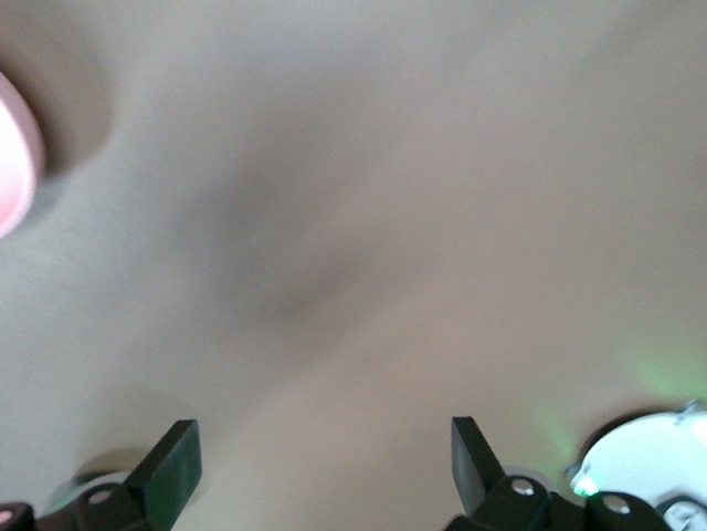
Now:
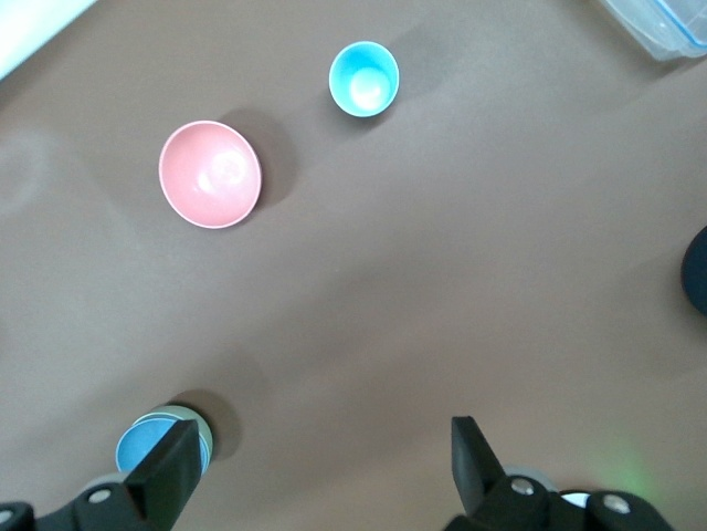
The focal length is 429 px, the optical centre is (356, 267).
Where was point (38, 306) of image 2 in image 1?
out of view
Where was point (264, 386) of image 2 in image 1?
[203, 422]
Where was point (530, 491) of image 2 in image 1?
on the gripper
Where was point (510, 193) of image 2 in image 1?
[537, 23]
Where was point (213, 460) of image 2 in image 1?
hidden
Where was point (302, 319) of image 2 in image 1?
[222, 327]
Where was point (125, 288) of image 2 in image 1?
out of view
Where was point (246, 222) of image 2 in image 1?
[54, 204]
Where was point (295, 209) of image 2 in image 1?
[135, 156]
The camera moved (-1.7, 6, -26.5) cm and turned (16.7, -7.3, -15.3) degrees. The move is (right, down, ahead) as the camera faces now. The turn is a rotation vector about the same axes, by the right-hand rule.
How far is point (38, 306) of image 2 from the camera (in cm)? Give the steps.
In image 1: out of view, so can't triangulate
Depth: about 69.2 cm
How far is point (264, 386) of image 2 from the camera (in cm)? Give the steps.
In image 1: (203, 422)
Lens distortion: small
Without the rotation = (203, 422) rotated by (-16.7, 7.3, 15.3) degrees = (188, 525)
Disparity in y = 525 - 386 = 139 px
Pixels from centre = 525 - 267 = 258 px
Depth = (focal length * move down - pixels from centre * move ahead) / disparity = (429 * 6 - 258 * (-26.5)) / 139 = (2574 - (-6837)) / 139 = 9411 / 139 = 67.7 cm
